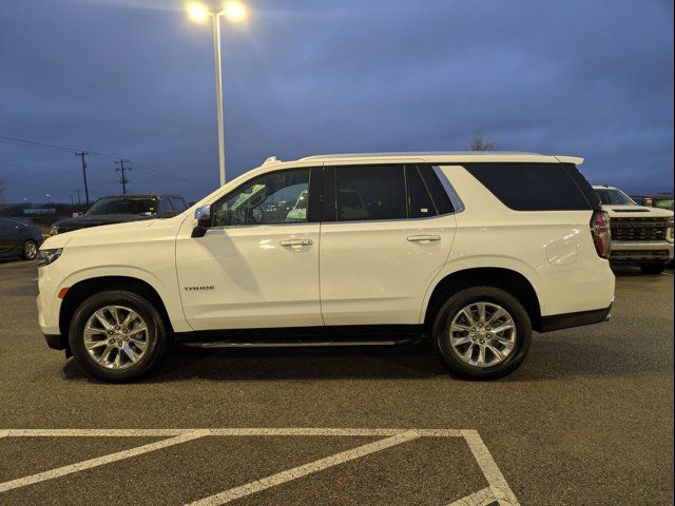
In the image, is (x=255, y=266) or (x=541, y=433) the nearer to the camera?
(x=541, y=433)

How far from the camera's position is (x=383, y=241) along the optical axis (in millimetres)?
4363

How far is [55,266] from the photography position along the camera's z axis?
14.6 ft

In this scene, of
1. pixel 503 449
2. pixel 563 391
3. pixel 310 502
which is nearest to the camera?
pixel 310 502

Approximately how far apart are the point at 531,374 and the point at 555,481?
73.3 inches

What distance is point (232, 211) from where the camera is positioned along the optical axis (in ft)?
14.9

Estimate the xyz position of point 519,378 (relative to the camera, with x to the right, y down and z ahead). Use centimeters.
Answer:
(165, 114, 457)

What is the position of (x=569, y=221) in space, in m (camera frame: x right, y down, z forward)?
(2.03, -0.27, 4.42)

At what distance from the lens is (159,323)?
14.7ft

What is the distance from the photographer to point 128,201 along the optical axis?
459 inches

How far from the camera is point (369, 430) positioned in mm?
3568

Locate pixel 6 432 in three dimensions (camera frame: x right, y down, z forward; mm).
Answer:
(-2381, 1295, 3635)

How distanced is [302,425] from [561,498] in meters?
1.75

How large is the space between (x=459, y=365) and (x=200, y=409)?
87.1 inches

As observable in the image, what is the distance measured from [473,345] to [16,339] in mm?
5364

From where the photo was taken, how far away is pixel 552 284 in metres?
4.40

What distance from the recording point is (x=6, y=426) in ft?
12.3

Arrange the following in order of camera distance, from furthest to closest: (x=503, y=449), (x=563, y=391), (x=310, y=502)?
1. (x=563, y=391)
2. (x=503, y=449)
3. (x=310, y=502)

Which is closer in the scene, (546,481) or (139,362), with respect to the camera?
(546,481)

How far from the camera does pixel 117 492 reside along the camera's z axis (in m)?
2.85

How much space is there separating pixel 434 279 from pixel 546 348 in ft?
6.53

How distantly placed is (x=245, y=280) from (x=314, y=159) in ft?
4.26

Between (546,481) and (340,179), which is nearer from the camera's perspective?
(546,481)
